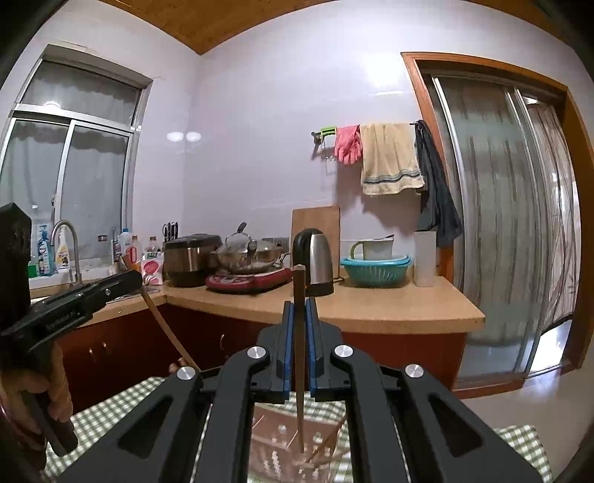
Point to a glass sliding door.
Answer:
(501,223)

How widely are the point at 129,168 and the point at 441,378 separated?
1.963m

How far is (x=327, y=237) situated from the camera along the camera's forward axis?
1091mm

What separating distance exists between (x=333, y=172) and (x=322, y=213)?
0.221 m

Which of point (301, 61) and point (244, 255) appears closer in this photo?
point (244, 255)

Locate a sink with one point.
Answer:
(120,299)

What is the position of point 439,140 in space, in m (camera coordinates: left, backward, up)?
(-0.668, -0.839, 0.521)

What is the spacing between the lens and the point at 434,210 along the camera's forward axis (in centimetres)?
84.6

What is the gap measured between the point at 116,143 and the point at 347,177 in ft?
5.278

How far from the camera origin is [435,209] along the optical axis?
0.845 metres

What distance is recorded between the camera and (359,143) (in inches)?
37.23

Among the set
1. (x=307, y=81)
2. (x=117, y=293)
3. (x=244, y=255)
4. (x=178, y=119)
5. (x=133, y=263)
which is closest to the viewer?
(x=117, y=293)

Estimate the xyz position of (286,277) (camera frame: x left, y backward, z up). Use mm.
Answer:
(52, -1003, -119)

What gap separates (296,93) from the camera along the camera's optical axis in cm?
114.7

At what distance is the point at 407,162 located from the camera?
0.870 m

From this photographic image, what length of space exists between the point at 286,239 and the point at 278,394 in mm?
1162

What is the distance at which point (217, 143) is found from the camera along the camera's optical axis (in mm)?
1397

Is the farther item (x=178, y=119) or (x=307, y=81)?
(x=178, y=119)

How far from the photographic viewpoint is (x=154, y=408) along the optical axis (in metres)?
0.045
